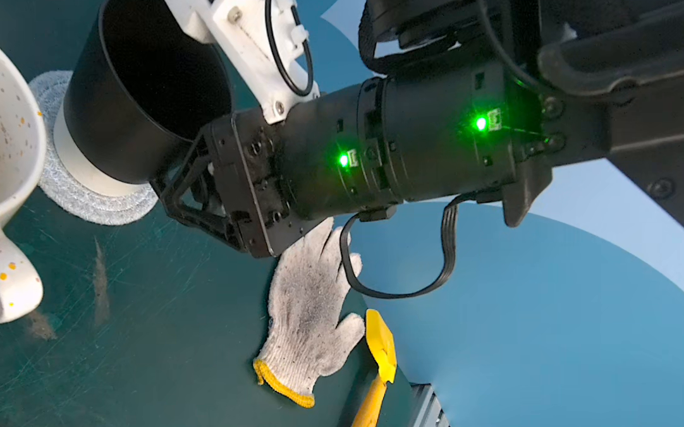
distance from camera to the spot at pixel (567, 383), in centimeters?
That's 52.8 centimeters.

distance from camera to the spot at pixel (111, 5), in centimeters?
That's 23.6 centimeters.

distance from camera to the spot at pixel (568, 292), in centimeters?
That's 49.5 centimeters.

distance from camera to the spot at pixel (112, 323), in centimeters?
That's 27.0 centimeters.

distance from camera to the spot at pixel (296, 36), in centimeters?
That's 22.4 centimeters.

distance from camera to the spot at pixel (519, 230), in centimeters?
That's 49.2 centimeters.

